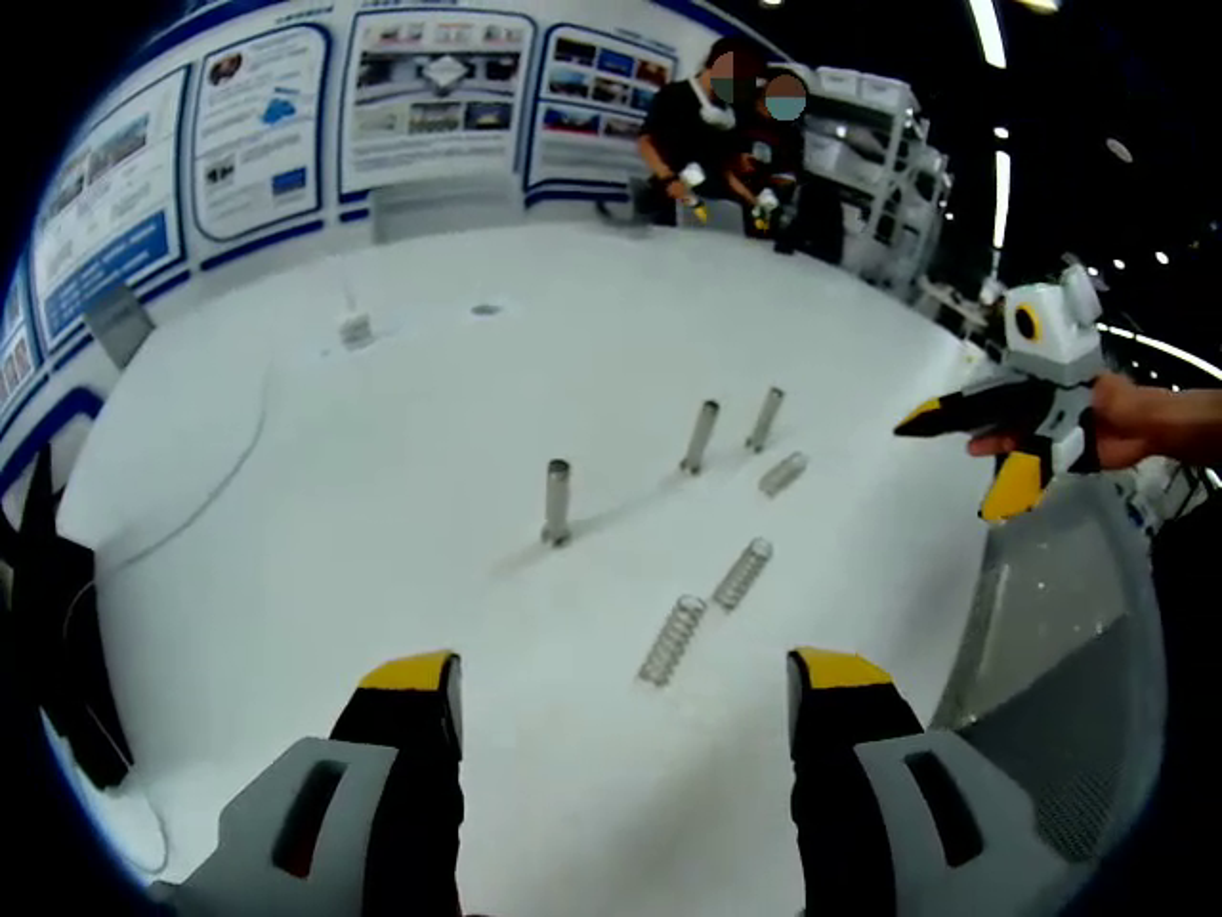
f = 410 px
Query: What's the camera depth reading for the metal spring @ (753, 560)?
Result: Approx. 23.1 centimeters.
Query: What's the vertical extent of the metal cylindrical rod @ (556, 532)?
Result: Approx. 5.8 centimeters.
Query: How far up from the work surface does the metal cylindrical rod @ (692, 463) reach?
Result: Approx. 5.6 centimeters.
